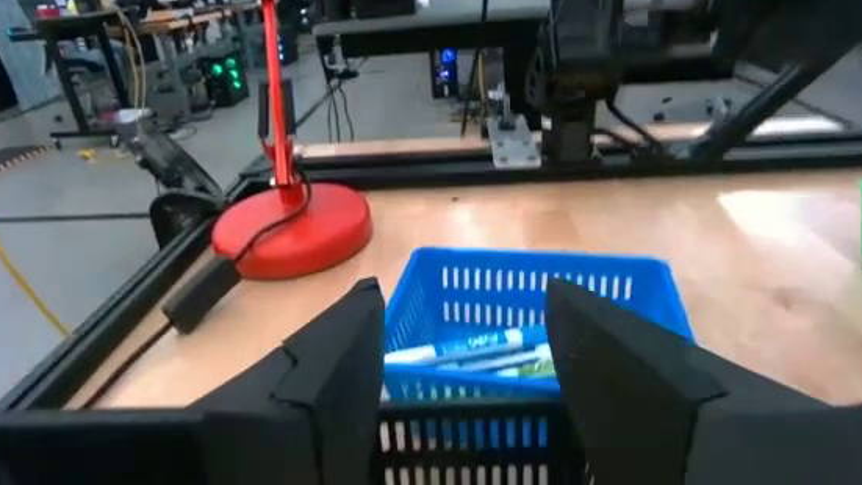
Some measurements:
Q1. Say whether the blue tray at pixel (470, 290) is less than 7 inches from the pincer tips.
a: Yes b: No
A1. b

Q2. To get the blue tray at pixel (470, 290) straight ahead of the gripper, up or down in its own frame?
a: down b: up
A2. a

